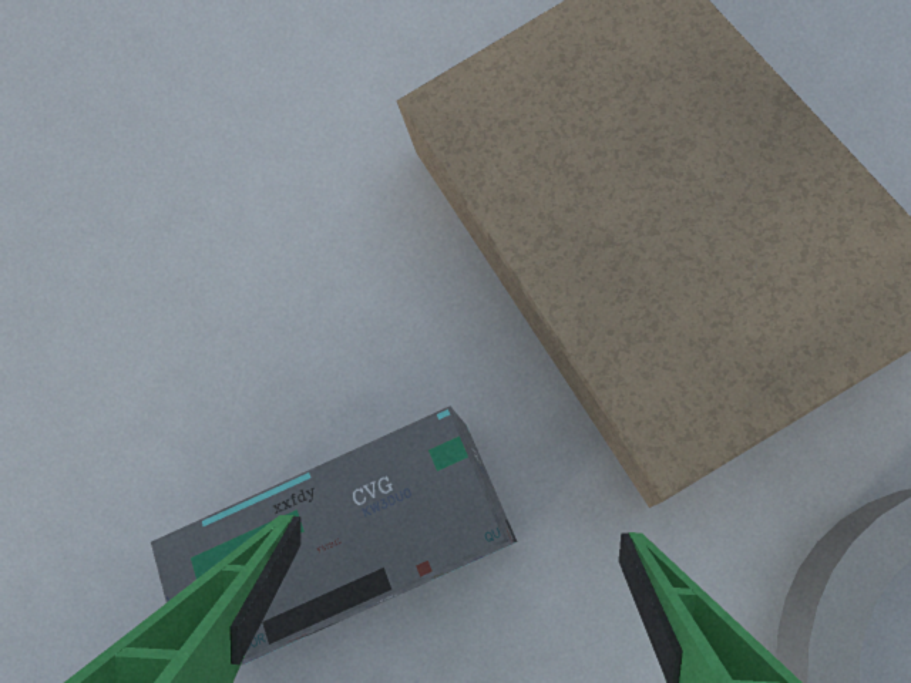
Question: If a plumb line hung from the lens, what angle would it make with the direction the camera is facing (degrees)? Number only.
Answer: 19

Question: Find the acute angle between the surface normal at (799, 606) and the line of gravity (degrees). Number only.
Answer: 90

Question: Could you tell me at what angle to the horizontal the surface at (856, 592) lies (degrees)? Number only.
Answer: 0

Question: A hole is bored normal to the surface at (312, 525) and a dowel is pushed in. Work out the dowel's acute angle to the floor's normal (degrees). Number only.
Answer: 0

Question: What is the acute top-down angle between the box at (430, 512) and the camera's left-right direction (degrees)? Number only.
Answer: 23

